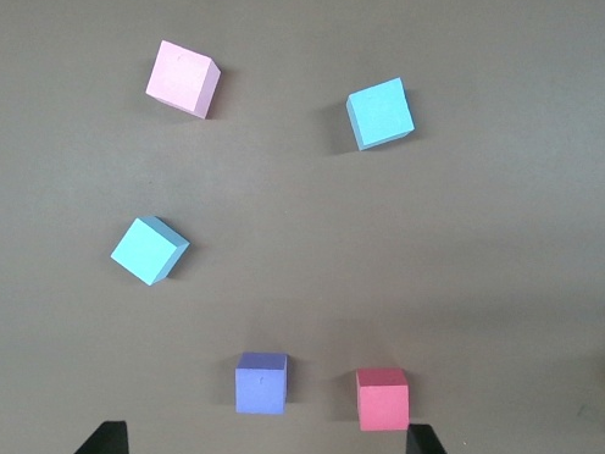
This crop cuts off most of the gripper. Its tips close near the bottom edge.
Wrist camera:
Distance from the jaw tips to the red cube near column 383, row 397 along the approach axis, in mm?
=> 411 millimetres
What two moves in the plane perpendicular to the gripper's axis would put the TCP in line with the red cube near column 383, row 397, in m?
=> Right by 0.117 metres; down by 0.128 metres
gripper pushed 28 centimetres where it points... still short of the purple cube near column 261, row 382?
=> Yep
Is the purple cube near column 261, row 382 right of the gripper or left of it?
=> Left
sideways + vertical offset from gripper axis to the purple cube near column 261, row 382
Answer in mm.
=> Left by 34 millimetres; down by 113 millimetres
